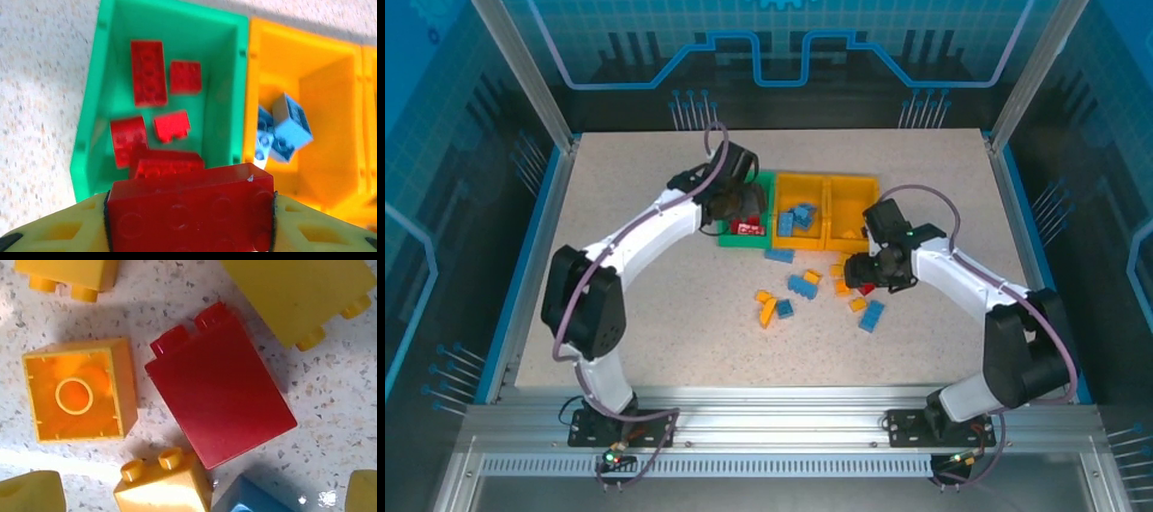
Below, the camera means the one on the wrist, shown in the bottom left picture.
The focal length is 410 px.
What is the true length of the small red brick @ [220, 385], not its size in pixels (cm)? 4.7 centimetres
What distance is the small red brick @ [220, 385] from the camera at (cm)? 12.1 centimetres
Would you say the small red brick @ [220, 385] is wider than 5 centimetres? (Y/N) N
